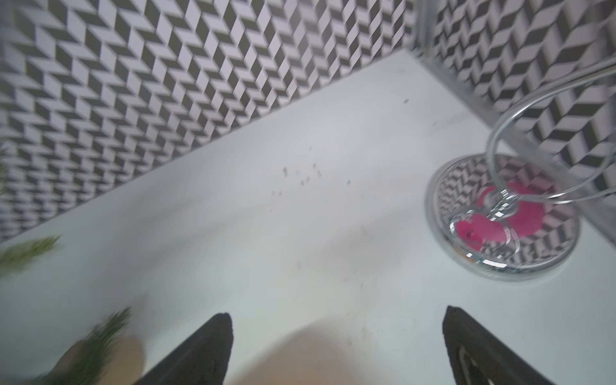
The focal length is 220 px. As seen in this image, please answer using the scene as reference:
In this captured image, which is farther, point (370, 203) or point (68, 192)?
point (68, 192)

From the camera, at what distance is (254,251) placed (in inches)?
12.09

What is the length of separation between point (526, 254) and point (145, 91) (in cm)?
56.7

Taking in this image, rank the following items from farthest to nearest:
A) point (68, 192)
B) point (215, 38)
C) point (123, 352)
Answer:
point (68, 192) > point (215, 38) > point (123, 352)

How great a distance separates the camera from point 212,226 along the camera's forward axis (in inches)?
13.70

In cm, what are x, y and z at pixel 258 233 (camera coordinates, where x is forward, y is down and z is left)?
(31.9, 5.0, 8.3)

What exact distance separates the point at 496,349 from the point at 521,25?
14.96 inches

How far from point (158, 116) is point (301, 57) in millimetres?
293

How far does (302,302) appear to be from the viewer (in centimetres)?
25.9

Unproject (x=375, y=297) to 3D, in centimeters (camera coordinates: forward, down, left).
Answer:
(24.2, 10.5, -6.8)

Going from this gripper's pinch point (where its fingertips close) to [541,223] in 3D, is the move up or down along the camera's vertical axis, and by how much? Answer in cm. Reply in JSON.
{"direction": "up", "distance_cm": 2.6}

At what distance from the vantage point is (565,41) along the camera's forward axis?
0.237 metres

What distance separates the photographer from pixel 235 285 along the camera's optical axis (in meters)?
0.289

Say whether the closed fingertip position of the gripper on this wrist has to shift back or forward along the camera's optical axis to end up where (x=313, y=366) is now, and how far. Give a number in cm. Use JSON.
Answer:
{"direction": "forward", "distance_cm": 13.0}

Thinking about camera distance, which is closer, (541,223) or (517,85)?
(541,223)

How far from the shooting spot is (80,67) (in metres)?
0.316

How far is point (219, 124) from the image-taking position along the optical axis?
45.6cm

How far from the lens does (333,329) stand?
237mm

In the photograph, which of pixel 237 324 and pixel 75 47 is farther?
pixel 75 47

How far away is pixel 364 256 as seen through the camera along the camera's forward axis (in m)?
0.268

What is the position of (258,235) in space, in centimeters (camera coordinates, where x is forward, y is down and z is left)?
(31.9, 5.3, 8.3)

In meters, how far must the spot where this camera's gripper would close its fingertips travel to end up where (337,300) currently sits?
0.169

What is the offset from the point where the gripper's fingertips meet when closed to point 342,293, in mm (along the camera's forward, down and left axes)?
(159, 54, -27)

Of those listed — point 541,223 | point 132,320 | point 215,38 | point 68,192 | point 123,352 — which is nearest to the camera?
point 541,223

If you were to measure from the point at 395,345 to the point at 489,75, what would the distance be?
38.7cm

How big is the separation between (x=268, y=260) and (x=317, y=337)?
0.353 ft

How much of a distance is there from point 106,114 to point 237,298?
1.251 feet
